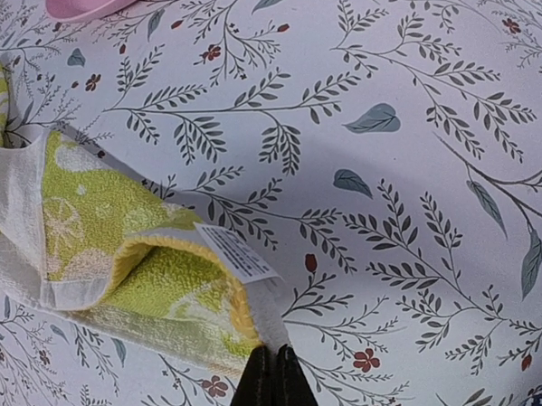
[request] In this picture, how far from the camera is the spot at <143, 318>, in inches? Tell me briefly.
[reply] The spot at <143, 318> has a depth from the camera of 6.8 in.
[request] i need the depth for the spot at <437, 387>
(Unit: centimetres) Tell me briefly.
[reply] The z-distance from the camera to the spot at <437, 387> is 13.7 cm.
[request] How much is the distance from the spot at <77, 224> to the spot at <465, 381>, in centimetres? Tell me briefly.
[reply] Measured point to point, the spot at <77, 224> and the spot at <465, 381> are 26.5 cm apart.
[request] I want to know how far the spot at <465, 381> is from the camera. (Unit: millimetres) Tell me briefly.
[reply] The distance from the camera to the spot at <465, 381> is 134 mm.
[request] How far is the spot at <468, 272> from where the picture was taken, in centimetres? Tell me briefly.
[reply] The spot at <468, 272> lies at roughly 14.3 cm from the camera.
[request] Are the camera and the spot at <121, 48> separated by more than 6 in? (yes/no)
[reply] Yes.
